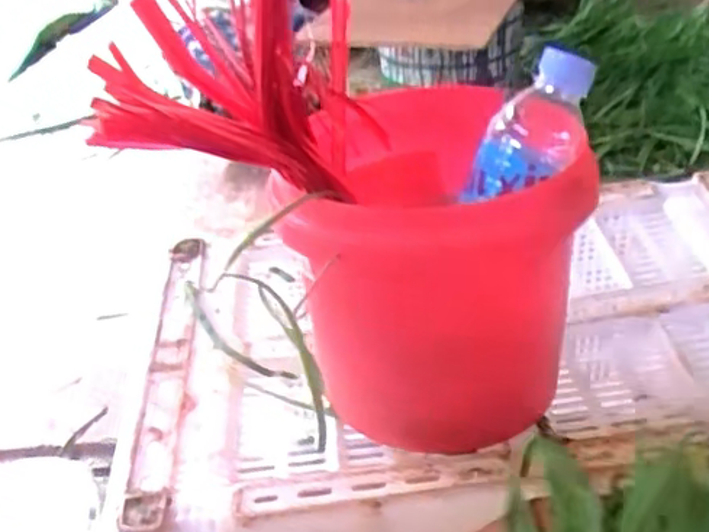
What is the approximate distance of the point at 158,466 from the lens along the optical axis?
57.3cm

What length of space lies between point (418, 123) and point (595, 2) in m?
1.62

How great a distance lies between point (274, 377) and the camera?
0.65 m

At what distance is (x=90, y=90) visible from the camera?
2556 mm

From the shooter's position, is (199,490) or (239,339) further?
(239,339)

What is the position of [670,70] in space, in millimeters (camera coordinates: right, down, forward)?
(693, -429, 1790)

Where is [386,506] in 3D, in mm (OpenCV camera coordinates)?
(20, 154, 519)

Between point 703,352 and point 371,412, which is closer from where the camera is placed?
point 371,412

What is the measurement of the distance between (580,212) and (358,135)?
0.17 meters

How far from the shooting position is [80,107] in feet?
8.14

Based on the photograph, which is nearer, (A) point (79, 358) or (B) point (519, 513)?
(B) point (519, 513)

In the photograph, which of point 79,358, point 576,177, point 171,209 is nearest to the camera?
point 576,177

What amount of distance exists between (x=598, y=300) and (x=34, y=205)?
1.51 m

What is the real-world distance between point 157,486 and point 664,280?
45.4 cm

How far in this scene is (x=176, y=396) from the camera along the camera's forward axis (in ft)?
2.06

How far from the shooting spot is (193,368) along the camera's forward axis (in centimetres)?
64.8

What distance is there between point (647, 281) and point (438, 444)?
27.8cm

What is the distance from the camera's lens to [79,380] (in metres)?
1.22

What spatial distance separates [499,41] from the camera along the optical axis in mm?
1618

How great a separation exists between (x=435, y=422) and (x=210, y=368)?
203 millimetres

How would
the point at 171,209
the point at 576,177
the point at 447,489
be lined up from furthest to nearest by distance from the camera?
the point at 171,209 → the point at 447,489 → the point at 576,177

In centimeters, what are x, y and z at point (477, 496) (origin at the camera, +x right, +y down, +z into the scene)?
(7.8, 14.6, 51.5)

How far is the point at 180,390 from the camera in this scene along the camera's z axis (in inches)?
24.94
